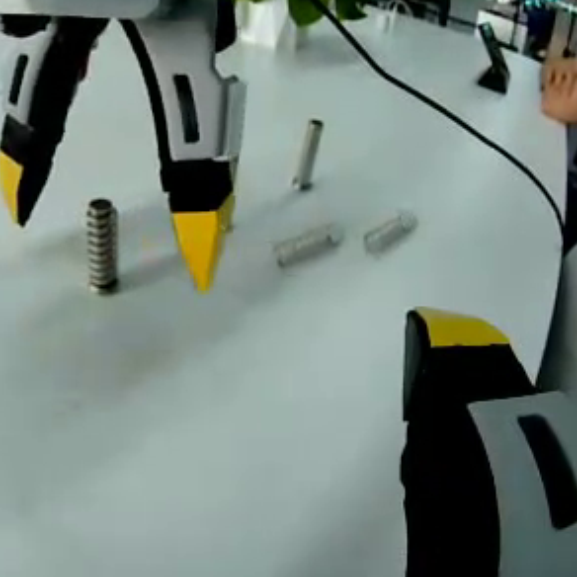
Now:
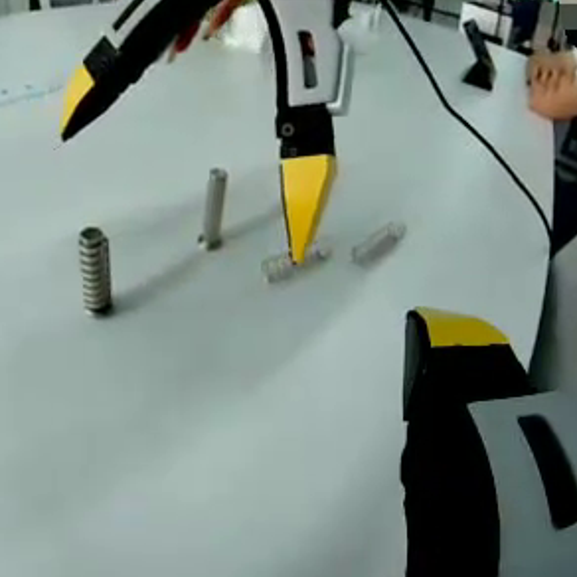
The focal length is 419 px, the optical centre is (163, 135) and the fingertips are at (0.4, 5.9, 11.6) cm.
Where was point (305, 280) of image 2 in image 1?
[315, 265]
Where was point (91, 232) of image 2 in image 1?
[100, 203]
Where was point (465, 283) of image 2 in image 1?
[476, 278]
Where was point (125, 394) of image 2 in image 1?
[127, 372]
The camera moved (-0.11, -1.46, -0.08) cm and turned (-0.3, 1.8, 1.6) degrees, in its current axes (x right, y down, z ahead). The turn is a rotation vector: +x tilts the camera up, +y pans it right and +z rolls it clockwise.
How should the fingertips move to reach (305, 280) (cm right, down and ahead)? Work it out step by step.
Same point in image 1: (315, 265)
Lens distortion: too large to triangulate
Estimated depth ≈ 25.1 cm
Right of the camera ≈ 9.3 cm
Down from the camera ≈ 9.4 cm
Offset = (right, down, depth) - fingertips = (9.3, 9.4, 25.1) - (0.4, 5.9, 11.6) = (8.9, 3.5, 13.5) cm
Between the fingers? no
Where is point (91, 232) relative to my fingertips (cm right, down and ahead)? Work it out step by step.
Same point in image 1: (100, 203)
Lens distortion: small
Corrected for the turn = (100, 203) rotated by (0.3, -1.8, -1.6) degrees = (88, 203)
Disparity in y = 203 - 232 = -29 px
Pixels from centre = 203 - 135 = 68 px
Depth = (focal length · move down - pixels from centre · move ahead) / disparity = (419 · (-1.46) - 68 · (-0.08)) / (-29) = (-611.74 - (-5.44)) / (-29) = -606.3 / (-29) = 20.9 cm
Right of the camera ≈ -3.7 cm
Down from the camera ≈ 5.0 cm
Offset = (right, down, depth) - fingertips = (-3.7, 5.0, 20.9) - (0.4, 5.9, 11.6) = (-4.1, -0.9, 9.3) cm
Between the fingers? no
